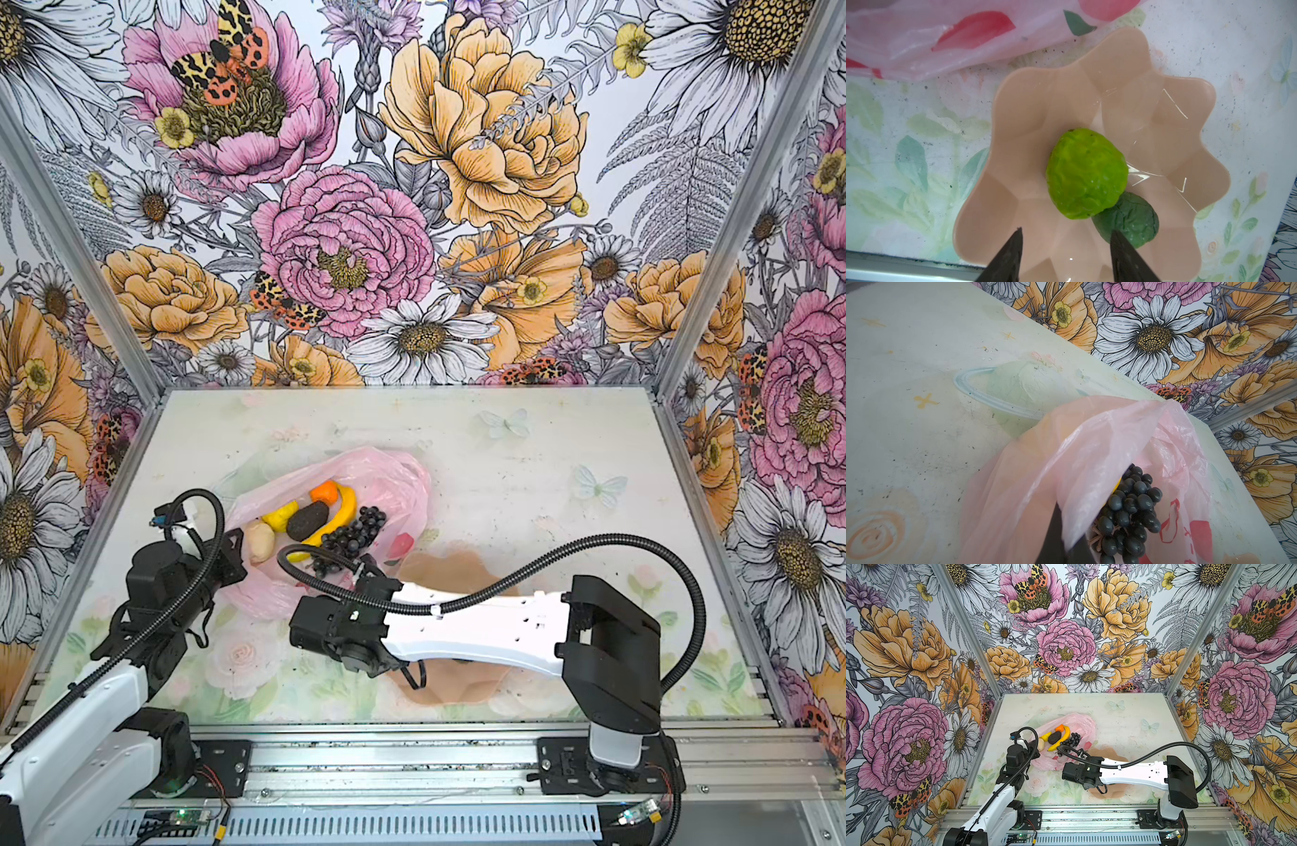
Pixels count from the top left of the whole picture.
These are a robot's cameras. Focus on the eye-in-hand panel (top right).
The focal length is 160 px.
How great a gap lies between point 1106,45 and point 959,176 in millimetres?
170

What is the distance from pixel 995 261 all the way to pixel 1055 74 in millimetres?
112

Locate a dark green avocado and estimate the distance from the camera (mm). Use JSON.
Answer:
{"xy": [1133, 220], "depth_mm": 149}

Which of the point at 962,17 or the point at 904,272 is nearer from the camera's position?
the point at 962,17

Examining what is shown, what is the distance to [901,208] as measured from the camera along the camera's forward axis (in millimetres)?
144

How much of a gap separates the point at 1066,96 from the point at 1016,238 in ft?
0.351

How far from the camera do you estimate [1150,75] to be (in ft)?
0.485

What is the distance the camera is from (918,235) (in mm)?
151

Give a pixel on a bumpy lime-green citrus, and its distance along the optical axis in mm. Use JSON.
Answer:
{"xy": [1086, 174], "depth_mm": 123}

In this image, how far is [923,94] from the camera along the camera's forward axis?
0.458ft

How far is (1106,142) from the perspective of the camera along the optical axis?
13.9cm

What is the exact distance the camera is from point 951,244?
16.0 centimetres

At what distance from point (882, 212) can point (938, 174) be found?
53 mm

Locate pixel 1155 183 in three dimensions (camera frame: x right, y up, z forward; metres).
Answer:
(0.115, -0.042, 0.204)

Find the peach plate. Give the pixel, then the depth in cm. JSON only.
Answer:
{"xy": [1041, 102], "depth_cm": 12.6}

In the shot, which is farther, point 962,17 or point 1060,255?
point 1060,255

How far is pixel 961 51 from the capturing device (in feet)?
0.313

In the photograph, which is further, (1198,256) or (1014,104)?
(1198,256)

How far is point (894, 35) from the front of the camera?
0.080 m

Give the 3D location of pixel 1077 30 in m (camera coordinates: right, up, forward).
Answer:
(0.008, 0.082, 0.117)
